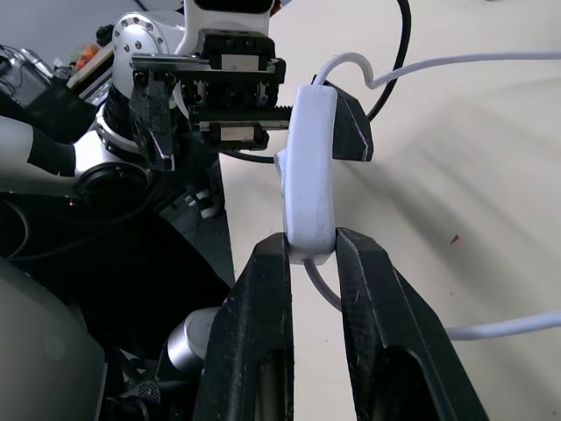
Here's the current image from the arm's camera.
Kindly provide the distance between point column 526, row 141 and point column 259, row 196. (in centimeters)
About 22.9 cm.
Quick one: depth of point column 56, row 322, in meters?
About 0.302 m.
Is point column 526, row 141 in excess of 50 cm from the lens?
Nope.
